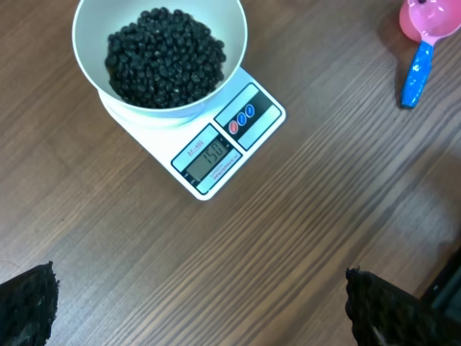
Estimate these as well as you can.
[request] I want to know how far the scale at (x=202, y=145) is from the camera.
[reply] 0.361 metres
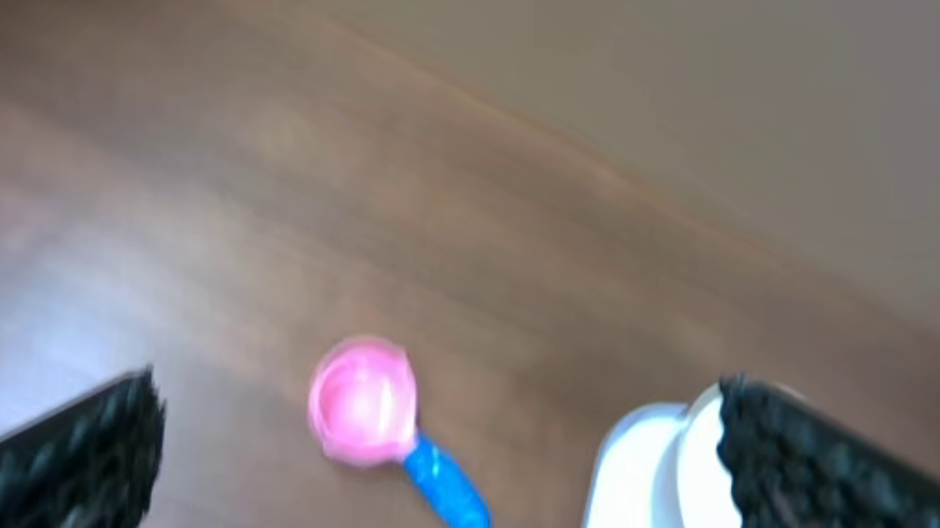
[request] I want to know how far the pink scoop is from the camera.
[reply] 0.434 metres
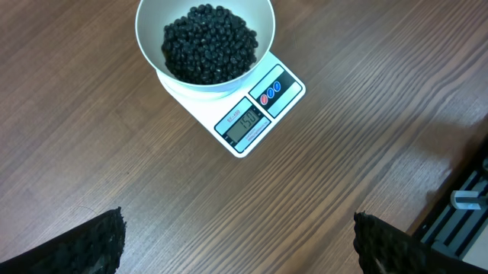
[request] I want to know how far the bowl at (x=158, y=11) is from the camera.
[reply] 0.321 metres
